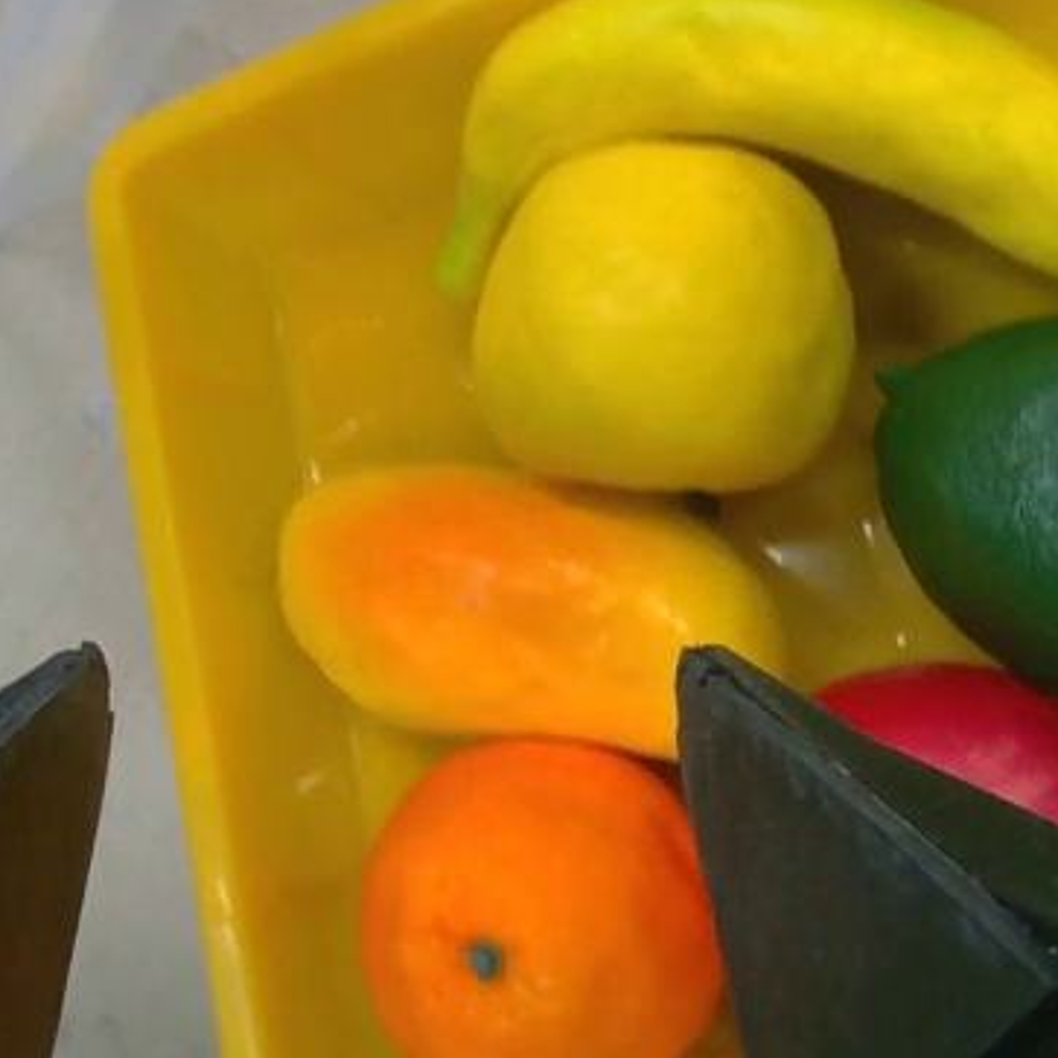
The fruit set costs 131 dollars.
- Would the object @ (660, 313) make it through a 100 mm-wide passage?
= yes
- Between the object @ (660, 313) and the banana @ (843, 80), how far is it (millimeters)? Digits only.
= 52
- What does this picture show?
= A dark two-fingered gripper is positioned over a yellow tray holding several colourful fruits, which look artificial.
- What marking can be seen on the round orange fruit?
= A small greenish stem spot
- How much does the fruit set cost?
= 131 dollars
